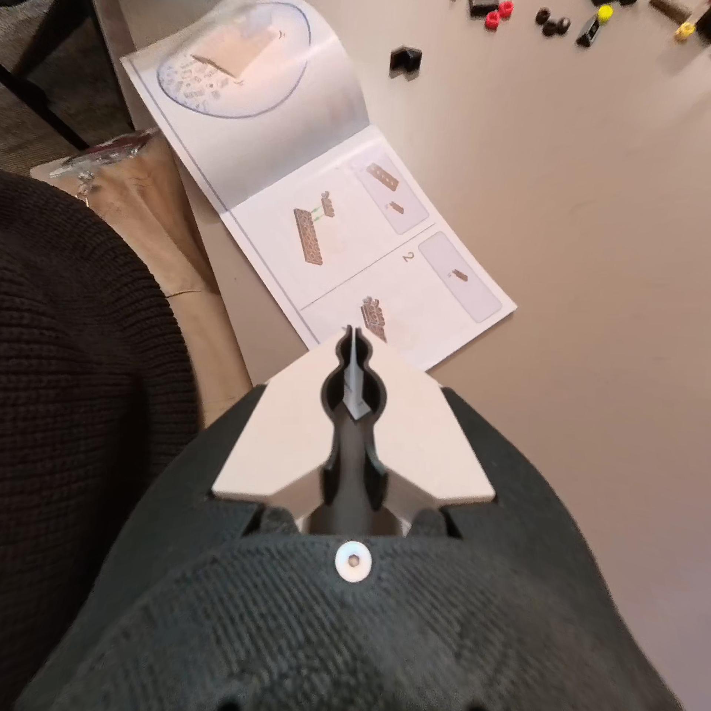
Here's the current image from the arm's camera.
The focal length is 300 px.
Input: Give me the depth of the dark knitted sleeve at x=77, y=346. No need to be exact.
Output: 6 in
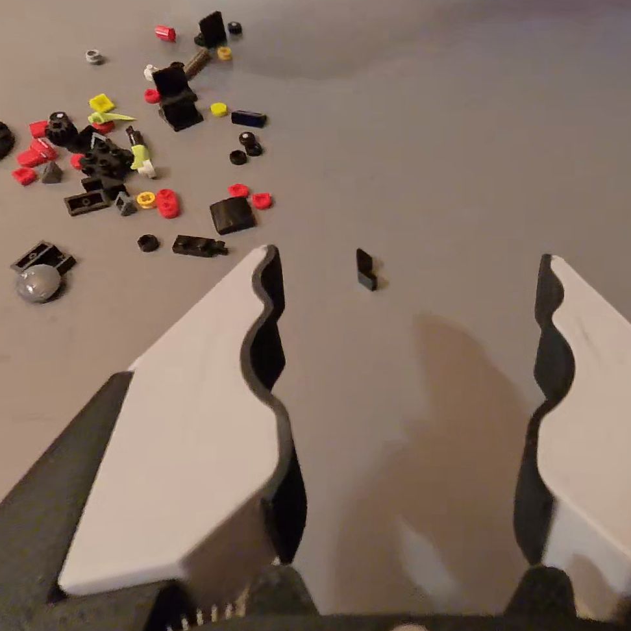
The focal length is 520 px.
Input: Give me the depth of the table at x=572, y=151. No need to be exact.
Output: 10 in
